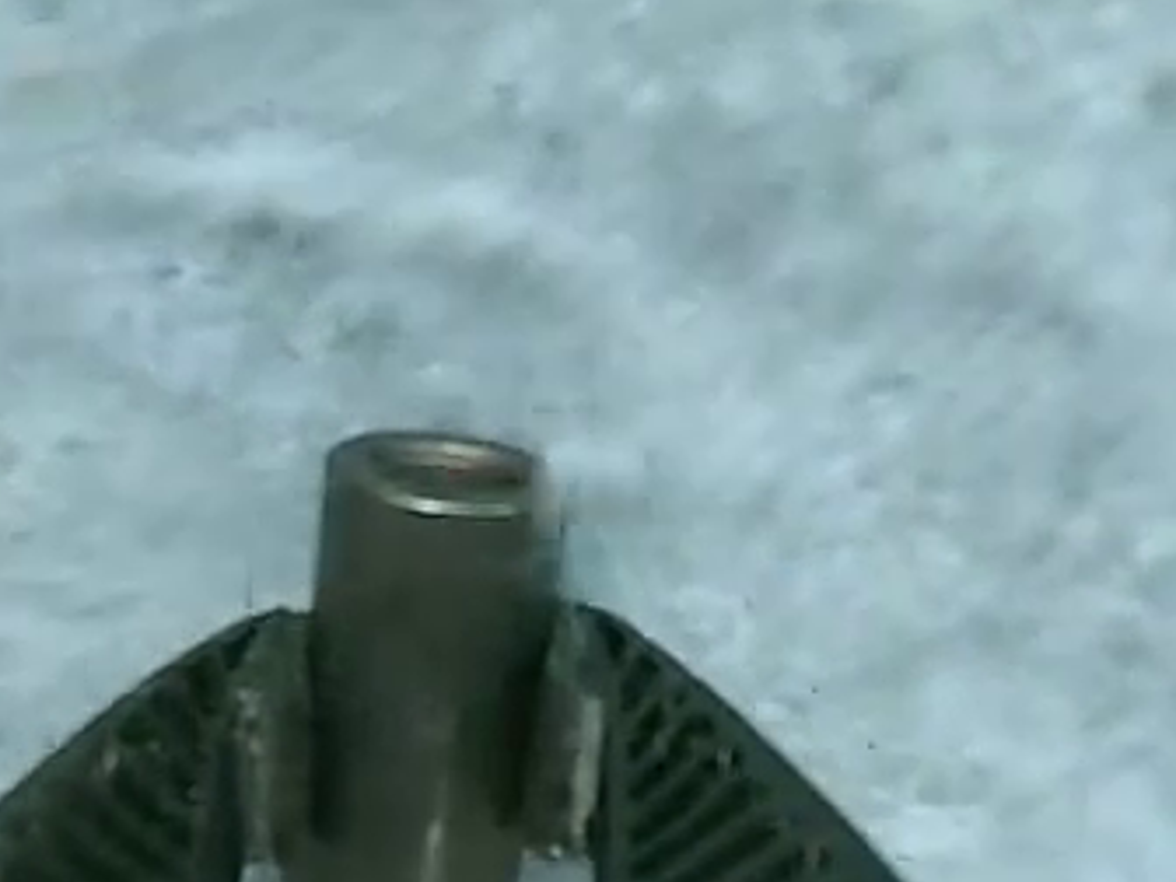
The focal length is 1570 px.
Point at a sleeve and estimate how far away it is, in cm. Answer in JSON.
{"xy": [432, 572], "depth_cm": 10.7}
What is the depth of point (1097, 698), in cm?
12.2
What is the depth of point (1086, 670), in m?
0.12
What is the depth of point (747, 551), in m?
0.12
